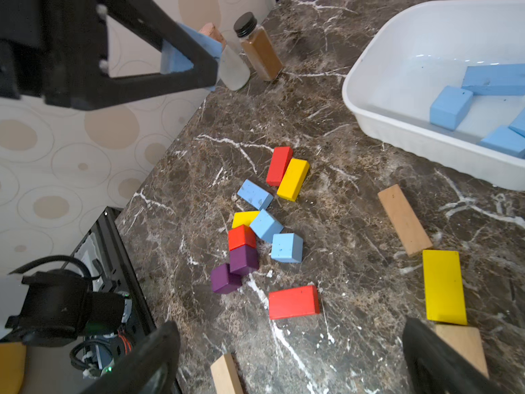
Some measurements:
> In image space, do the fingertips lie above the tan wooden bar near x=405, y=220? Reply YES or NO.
NO
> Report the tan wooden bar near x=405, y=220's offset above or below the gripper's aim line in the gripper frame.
down by 40 mm
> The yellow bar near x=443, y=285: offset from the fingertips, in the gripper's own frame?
right by 142 mm, down by 71 mm, forward by 96 mm
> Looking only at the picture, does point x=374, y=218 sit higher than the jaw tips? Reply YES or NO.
YES
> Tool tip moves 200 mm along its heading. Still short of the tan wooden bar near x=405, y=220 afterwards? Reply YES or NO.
NO
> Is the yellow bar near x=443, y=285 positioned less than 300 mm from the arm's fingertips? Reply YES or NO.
YES
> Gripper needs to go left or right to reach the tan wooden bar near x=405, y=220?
right
